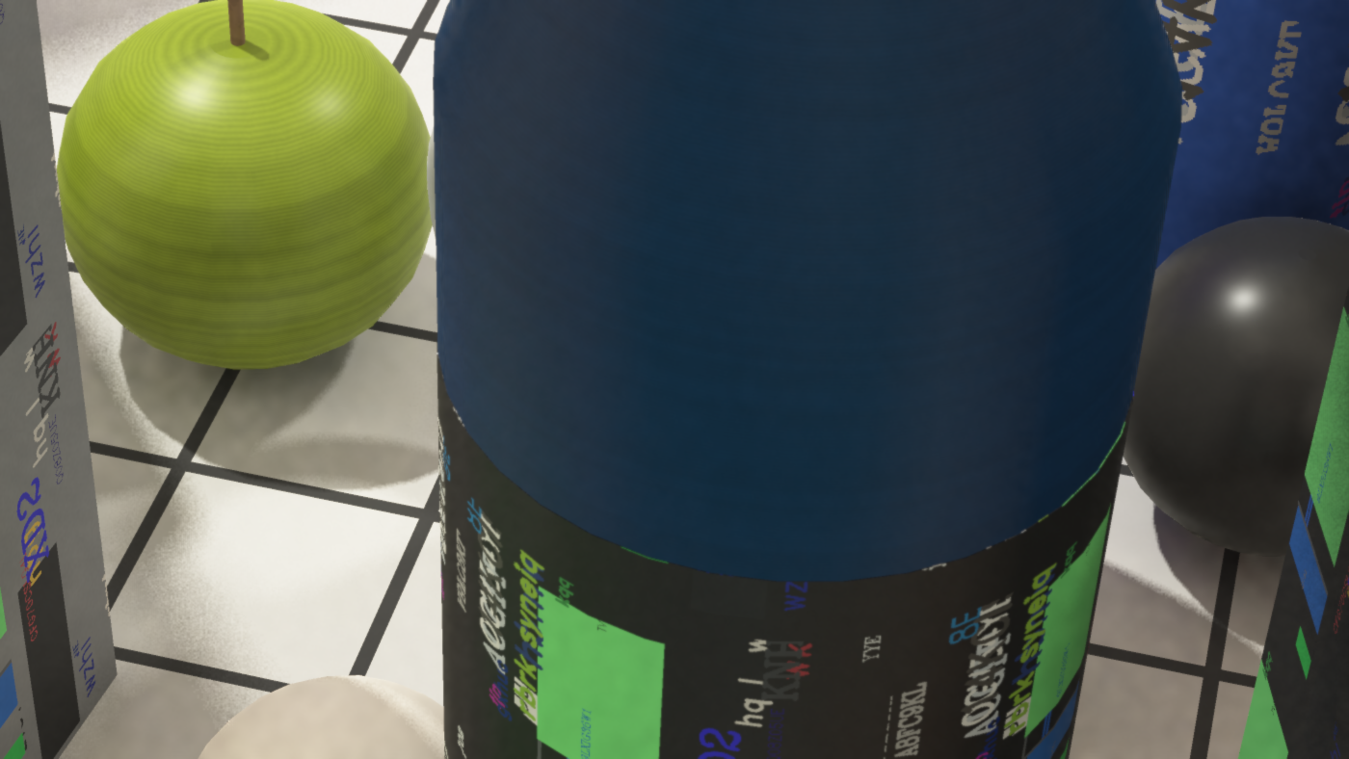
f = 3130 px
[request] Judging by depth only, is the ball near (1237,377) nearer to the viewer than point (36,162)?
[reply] no
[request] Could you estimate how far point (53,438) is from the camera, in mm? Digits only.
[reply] 455
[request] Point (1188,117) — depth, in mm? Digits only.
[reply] 528
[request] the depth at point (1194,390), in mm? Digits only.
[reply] 500
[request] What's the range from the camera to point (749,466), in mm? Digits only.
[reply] 303
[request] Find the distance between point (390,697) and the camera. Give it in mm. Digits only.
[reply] 439
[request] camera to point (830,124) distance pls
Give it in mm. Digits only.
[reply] 283
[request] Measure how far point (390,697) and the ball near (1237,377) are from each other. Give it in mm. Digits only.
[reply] 148
